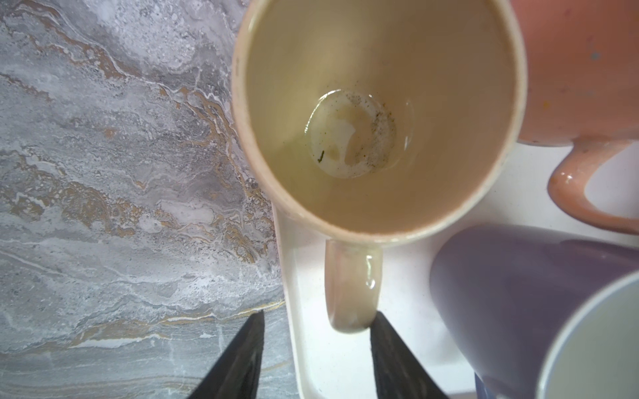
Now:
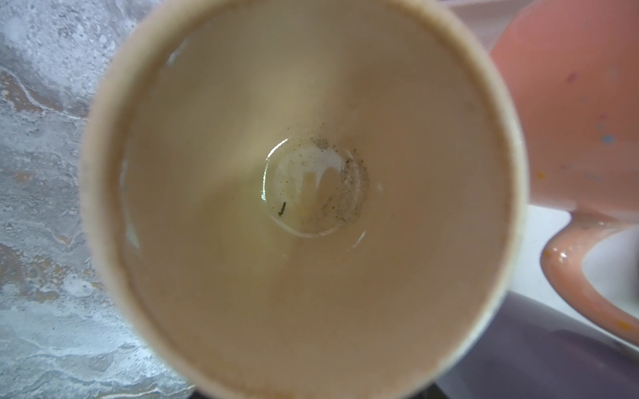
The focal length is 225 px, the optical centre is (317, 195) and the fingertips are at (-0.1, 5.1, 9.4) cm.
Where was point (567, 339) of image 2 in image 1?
[573, 243]
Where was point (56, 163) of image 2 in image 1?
[135, 120]
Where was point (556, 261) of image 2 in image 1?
[562, 184]
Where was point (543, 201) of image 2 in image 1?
[549, 134]
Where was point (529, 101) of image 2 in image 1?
[536, 40]
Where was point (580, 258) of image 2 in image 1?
[585, 180]
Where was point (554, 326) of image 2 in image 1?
[562, 237]
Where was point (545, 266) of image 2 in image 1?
[551, 190]
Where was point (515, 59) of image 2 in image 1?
[526, 9]
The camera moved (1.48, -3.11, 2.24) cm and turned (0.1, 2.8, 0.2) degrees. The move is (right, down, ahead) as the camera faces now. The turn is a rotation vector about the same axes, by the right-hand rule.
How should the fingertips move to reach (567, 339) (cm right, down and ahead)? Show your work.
In image 1: (573, 243)
Lens distortion: small
With the camera's turn undone = (573, 243) rotated by (-0.1, -2.8, -0.2) degrees = (549, 240)
Disparity in y = 240 - 339 = -99 px
Pixels from centre = 240 - 195 = 45 px
Depth = (focal length * move down - pixels from centre * move ahead) / disparity = (225 * (-3.11) - 45 * 2.24) / (-99) = (-699.75 - 100.8) / (-99) = -800.55 / (-99) = 8.1 cm
Right of the camera: about 9.0 cm
Down from the camera: about 4.8 cm
Offset = (right, down, depth) - fingertips = (9.0, 4.8, 8.1) - (-0.1, 5.1, 9.4) = (9.1, -0.3, -1.3) cm
Would the fingertips close on that exact spot? no
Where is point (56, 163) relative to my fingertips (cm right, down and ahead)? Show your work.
In image 1: (135, 120)
Lens distortion: small
With the camera's turn undone = (135, 120) rotated by (-0.1, -2.8, -0.2) degrees = (116, 118)
Disparity in x = 116 - 56 = 60 px
Pixels from centre = 116 - 317 = -201 px
Depth = (focal length * move right - pixels from centre * move ahead) / disparity = (225 * 1.48 - (-201) * 2.24) / 60 = (333 - (-450.24)) / 60 = 783.24 / 60 = 13.1 cm
Right of the camera = (x - centre x) * depth / focal length = (56 - 317) * 13.1 / 225 = -15.2 cm
Down from the camera = (y - centre y) * depth / focal length = (163 - 195) * 13.1 / 225 = -1.9 cm
Offset = (right, down, depth) - fingertips = (-15.2, -1.9, 13.1) - (-0.1, 5.1, 9.4) = (-15.1, -7.0, 3.7) cm
Would the fingertips close on that exact spot? no
